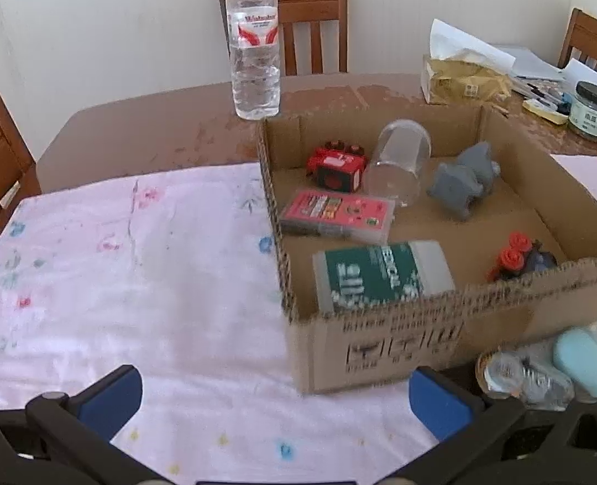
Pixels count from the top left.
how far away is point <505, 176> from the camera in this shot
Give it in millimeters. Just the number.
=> 384
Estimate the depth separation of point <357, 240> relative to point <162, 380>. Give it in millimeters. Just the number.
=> 67
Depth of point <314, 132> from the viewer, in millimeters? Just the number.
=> 388
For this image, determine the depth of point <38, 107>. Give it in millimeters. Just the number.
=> 1154
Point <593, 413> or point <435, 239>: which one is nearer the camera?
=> point <593, 413>
